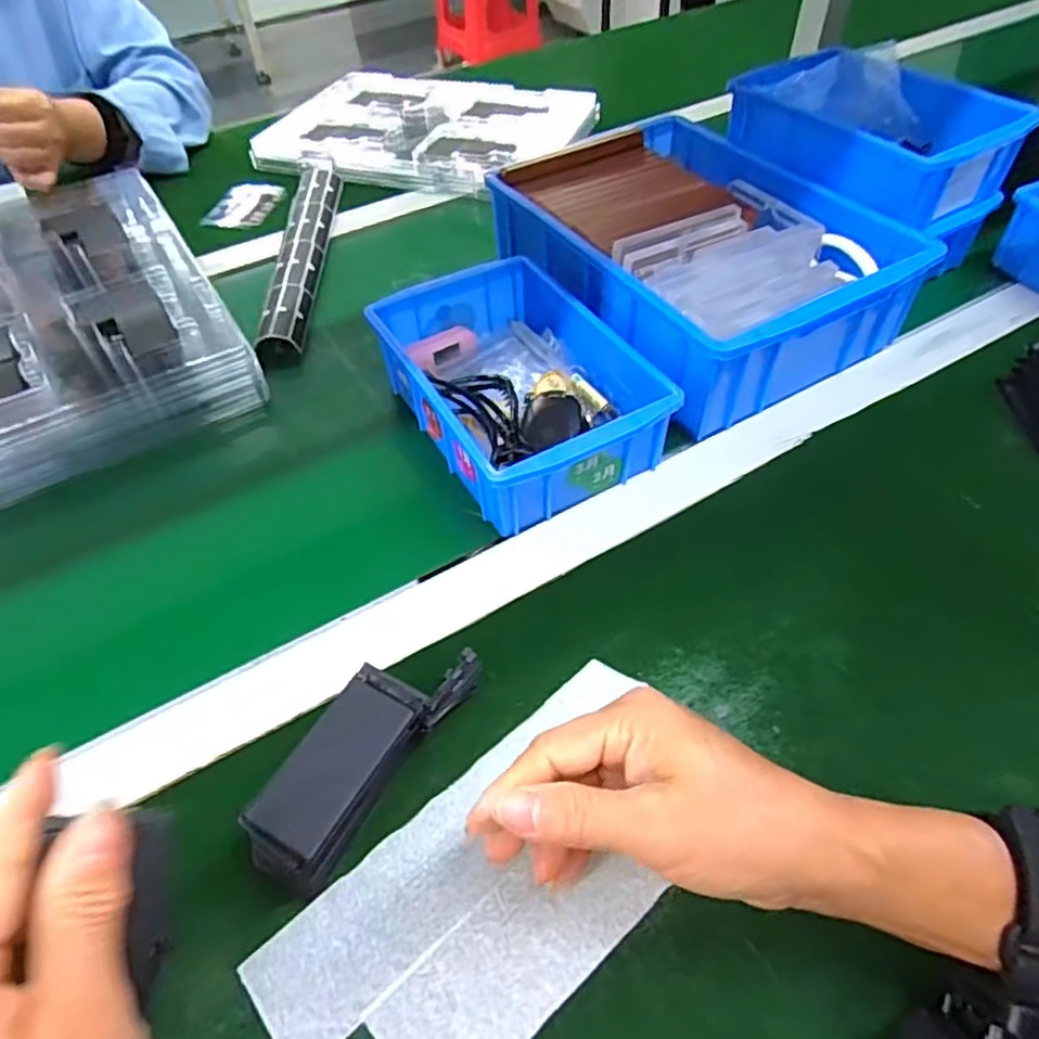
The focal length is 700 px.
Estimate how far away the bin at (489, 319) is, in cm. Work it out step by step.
Edge pixels: (454, 272), (606, 491)
Physical size: about 18.2 cm
Size in pixels = sqrt((606 - 454)^2 + (491 - 272)^2) = 267 px
Distance from the camera = focal length * physical size / size in pixels = 700 * 18.2 / 267 = 47.7 cm
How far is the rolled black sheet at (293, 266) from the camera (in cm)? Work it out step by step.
Edge pixels: (325, 161), (273, 368)
Physical size: about 19.6 cm
Size in pixels = sqrt((325 - 273)^2 + (368 - 161)^2) = 213 px
Distance from the camera = focal length * physical size / size in pixels = 700 * 19.6 / 213 = 64.4 cm
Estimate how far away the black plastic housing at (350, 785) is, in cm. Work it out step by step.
Edge pixels: (468, 647), (285, 890)
Physical size: about 14.2 cm
Size in pixels = sqrt((468 - 285)^2 + (890 - 647)^2) = 304 px
Distance from the camera = focal length * physical size / size in pixels = 700 * 14.2 / 304 = 32.7 cm
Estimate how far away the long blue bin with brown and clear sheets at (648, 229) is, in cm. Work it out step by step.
Edge pixels: (487, 182), (942, 254)
Physical size: about 36.1 cm
Size in pixels = sqrt((942 - 487)^2 + (254 - 182)^2) = 461 px
Distance from the camera = focal length * physical size / size in pixels = 700 * 36.1 / 461 = 54.8 cm
